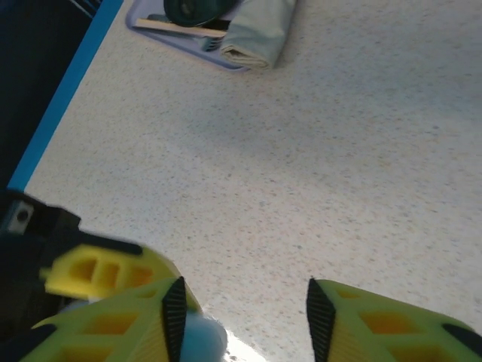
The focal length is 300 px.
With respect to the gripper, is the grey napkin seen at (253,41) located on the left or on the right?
right
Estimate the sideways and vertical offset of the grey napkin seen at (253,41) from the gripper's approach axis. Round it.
right by 1 cm, up by 7 cm
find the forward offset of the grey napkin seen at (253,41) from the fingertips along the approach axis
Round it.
36 cm
